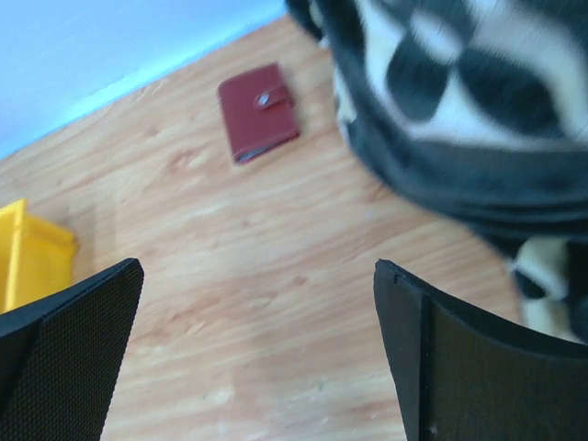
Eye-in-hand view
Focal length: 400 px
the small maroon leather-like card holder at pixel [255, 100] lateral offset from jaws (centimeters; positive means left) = 1.4
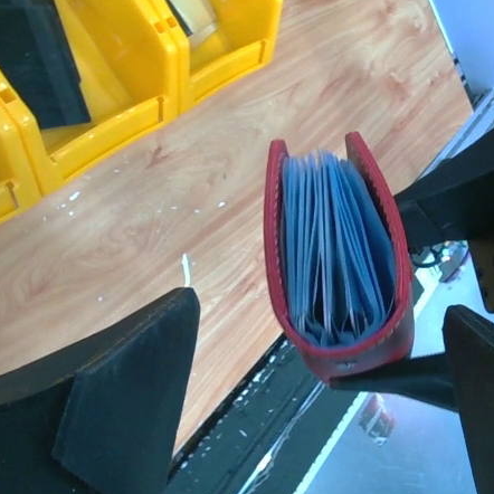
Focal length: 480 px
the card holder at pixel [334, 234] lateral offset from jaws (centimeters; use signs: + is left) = -0.5
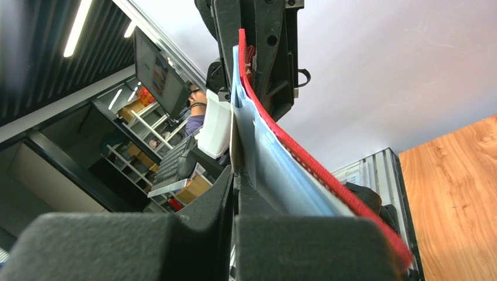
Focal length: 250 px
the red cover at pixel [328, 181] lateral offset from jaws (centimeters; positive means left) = -3.3
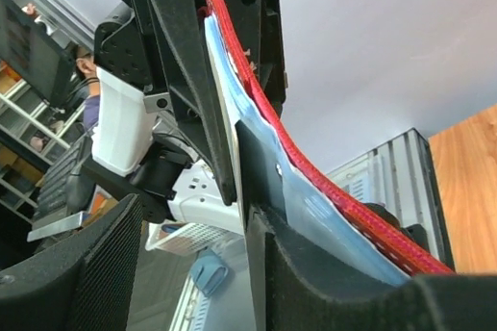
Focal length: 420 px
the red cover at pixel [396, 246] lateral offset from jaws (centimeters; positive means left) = -5.0
